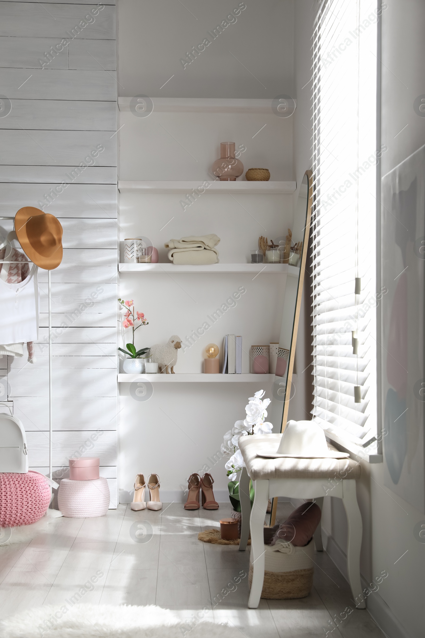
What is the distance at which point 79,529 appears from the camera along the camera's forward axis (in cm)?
279

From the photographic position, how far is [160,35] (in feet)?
11.4

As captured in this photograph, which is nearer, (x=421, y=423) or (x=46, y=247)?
(x=421, y=423)

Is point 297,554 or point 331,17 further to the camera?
point 331,17

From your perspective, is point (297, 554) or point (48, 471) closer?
point (297, 554)

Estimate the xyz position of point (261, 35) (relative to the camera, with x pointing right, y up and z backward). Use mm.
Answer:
(337, 1951, -3518)

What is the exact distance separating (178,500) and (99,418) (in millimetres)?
742

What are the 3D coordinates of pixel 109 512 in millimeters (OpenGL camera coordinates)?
(-630, -1179, -3119)

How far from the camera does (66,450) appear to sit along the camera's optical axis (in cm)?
322

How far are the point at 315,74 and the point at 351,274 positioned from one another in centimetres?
133

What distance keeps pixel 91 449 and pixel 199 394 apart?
0.78 m

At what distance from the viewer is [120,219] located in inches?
136

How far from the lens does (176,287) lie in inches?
136

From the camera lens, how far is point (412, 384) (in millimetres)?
1465

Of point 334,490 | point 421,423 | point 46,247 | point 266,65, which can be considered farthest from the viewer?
point 266,65

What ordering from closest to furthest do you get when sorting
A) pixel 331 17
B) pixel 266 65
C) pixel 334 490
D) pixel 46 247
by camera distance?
pixel 334 490 → pixel 331 17 → pixel 46 247 → pixel 266 65

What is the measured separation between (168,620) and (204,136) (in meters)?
2.87

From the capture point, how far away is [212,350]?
3.38 meters

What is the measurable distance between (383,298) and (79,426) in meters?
2.22

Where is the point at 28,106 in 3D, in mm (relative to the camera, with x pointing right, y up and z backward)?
(-1179, 1356, -3271)

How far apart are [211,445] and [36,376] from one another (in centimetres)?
122

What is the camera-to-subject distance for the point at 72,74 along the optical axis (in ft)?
10.8

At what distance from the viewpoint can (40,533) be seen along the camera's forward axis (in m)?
2.74
